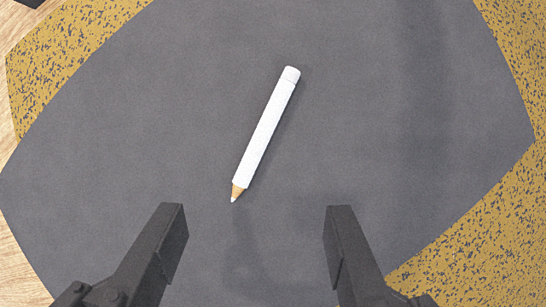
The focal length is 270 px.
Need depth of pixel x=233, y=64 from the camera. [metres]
It's 0.22 m away.
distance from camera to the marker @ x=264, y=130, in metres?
Close to 0.21 m.
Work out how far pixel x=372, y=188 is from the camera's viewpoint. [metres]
I'd say 0.23 m.
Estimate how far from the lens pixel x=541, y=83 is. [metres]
Depth: 0.21 m.
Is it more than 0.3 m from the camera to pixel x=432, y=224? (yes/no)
no
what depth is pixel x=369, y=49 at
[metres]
Approximately 0.22 m.
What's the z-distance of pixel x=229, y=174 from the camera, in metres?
About 0.23 m.
